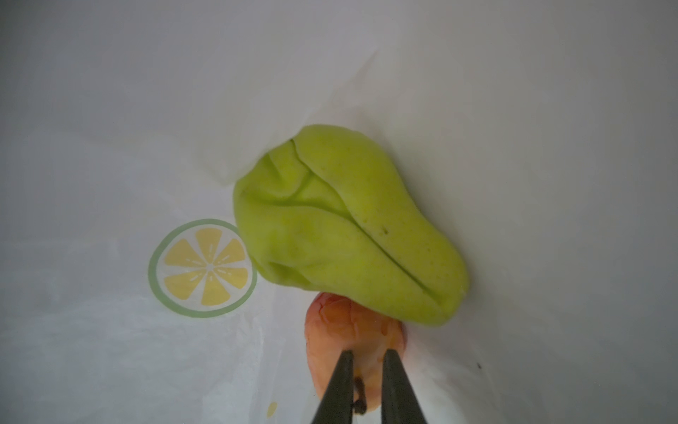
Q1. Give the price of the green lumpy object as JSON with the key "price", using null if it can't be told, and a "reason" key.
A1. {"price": null, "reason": "The price can't be told from the photo."}

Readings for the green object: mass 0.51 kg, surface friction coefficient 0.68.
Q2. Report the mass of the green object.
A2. The green object's mass is given as 0.51 kg.

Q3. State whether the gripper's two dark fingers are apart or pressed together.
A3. Slightly apart

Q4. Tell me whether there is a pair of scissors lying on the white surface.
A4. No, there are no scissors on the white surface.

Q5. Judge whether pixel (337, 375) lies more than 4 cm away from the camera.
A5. Yes.

